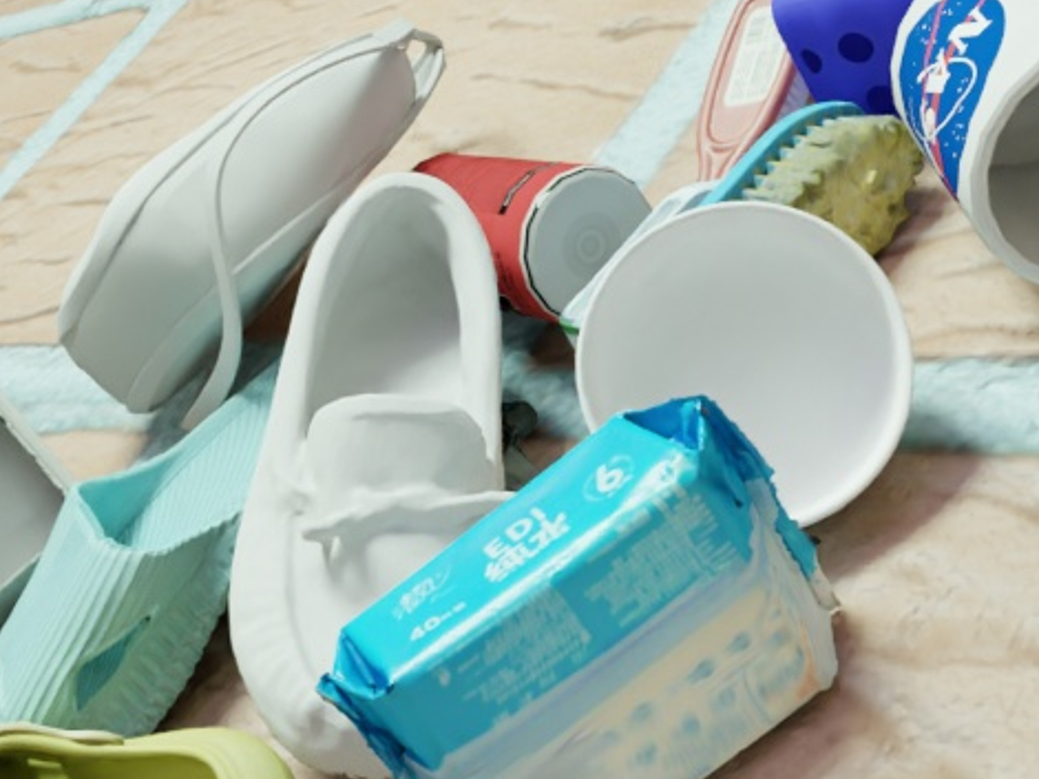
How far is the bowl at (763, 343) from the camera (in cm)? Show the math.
Edge pixels: (593, 286), (903, 431)
Real size ≈ 11.0 cm
Size in the image = √((903 − 593)² + (431 − 286)²) = 342 px
Focal length ≈ 2030 px
Depth = focal length × real size ÷ size in the image = 2030 × 11.0 ÷ 342 = 65.3 cm
